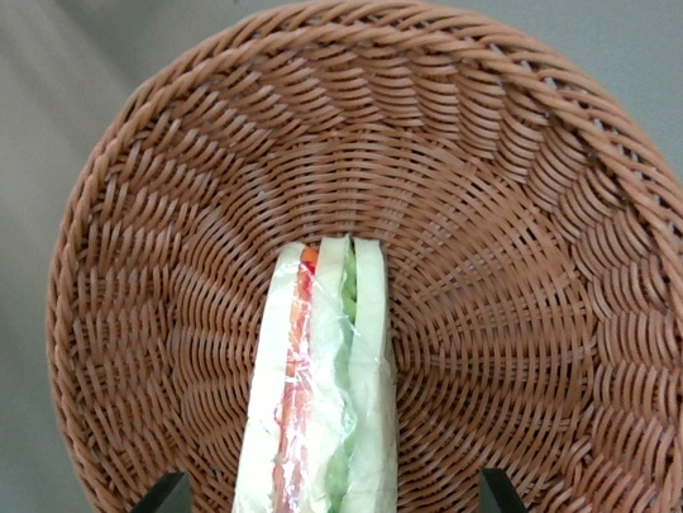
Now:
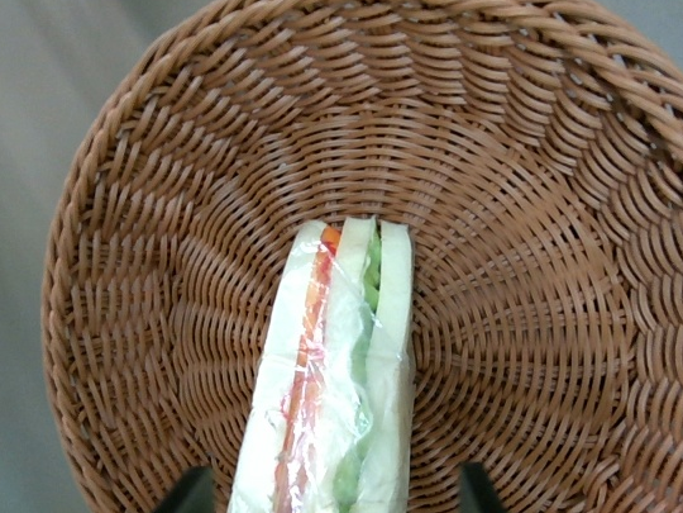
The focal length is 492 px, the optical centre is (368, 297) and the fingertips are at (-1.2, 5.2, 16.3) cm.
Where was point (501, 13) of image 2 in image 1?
[443, 47]
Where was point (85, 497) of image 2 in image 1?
out of view
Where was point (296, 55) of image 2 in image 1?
[265, 93]
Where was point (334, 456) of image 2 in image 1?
[324, 455]
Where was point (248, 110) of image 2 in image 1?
[225, 145]
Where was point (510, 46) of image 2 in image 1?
[455, 74]
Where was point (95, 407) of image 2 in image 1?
[103, 432]
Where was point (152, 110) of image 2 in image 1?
[136, 153]
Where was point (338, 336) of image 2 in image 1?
[321, 347]
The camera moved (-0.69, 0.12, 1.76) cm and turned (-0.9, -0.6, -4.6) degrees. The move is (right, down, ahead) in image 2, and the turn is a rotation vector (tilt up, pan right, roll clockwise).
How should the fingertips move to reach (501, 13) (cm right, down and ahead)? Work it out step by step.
Match in image 1: (443, 47)
Lens distortion: small
Corrected for the turn = (443, 47) rotated by (0.9, 0.6, 4.6) degrees = (469, 44)
Shift in x = 469 - 501 = -32 px
Pixels from centre = 469 - 368 = 101 px
Depth = (focal length * move right - pixels from centre * move ahead) / shift = (492 * (-0.69) - 101 * 1.76) / (-32) = (-339.48 - 177.76) / (-32) = -517.24 / (-32) = 16.2 cm
Right of the camera = (x - centre x) * depth / focal length = (501 - 368) * 16.2 / 492 = 4.4 cm
Down from the camera = (y - centre y) * depth / focal length = (13 - 297) * 16.2 / 492 = -9.4 cm
Offset = (right, down, depth) - fingertips = (4.4, -9.4, 16.2) - (-1.2, 5.2, 16.3) = (5.6, -14.6, -0.1) cm
Is that point where the fingertips would close? no
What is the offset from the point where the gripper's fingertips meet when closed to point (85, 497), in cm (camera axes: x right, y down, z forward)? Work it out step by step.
Match in image 1: out of view, so can't triangulate
Depth: about 22.8 cm
Right of the camera = (x - centre x) * depth / focal length = (85 - 368) * 22.8 / 492 = -13.1 cm
Down from the camera = (y - centre y) * depth / focal length = (497 - 297) * 22.8 / 492 = 9.3 cm
Offset = (right, down, depth) - fingertips = (-13.1, 9.3, 22.8) - (-1.2, 5.2, 16.3) = (-11.9, 4.1, 6.5) cm
Is that point where the fingertips would close? no
